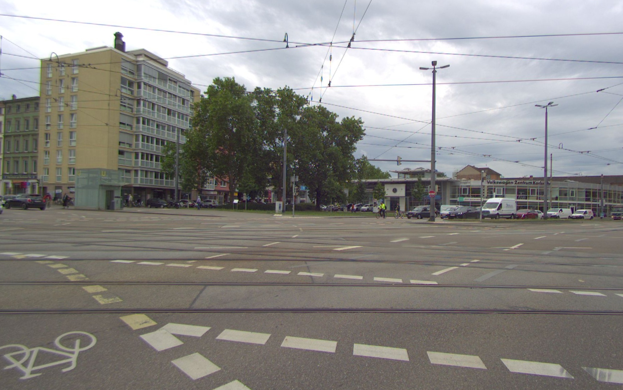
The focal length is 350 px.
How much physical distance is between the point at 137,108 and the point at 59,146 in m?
13.5

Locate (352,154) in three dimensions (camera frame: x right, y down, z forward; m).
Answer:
(7.40, -6.94, 63.62)

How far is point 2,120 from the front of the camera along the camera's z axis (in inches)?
2406

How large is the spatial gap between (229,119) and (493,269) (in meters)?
44.8

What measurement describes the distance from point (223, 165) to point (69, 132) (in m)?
24.7

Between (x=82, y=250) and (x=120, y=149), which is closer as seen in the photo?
(x=82, y=250)

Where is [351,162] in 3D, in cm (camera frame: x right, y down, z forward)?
(723, -550, 6267)

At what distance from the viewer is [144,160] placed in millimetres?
57162

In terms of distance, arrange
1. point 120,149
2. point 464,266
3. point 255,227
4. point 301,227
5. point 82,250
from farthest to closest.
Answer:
point 120,149, point 301,227, point 255,227, point 82,250, point 464,266

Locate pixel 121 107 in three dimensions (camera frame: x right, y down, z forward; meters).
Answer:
(-29.45, -12.93, 54.65)

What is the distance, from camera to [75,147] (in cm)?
5440

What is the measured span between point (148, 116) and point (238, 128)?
61.4 feet

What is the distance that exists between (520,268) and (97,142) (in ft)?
193

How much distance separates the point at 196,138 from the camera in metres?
52.8

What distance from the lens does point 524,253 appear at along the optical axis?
9.96 metres

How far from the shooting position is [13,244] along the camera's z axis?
30.4 ft

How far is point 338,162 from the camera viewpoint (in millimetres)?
59555

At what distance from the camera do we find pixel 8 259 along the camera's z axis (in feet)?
23.1

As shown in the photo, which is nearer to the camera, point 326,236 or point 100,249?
point 100,249

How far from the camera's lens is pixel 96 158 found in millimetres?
52714

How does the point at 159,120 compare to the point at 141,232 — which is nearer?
the point at 141,232

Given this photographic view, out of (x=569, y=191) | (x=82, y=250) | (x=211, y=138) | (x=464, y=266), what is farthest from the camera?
(x=569, y=191)

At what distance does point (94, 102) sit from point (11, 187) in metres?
23.1
